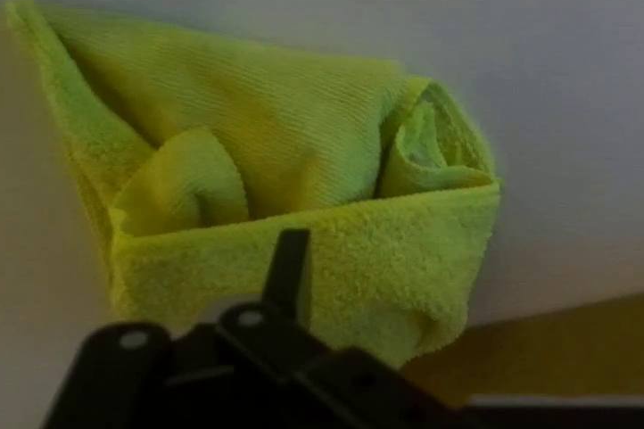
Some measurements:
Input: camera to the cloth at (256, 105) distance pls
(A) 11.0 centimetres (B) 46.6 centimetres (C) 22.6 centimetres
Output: (C) 22.6 centimetres
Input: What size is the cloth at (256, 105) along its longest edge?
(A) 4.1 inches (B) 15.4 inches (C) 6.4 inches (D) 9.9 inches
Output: (C) 6.4 inches
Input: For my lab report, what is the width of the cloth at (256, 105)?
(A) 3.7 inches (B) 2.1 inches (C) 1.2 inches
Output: (A) 3.7 inches
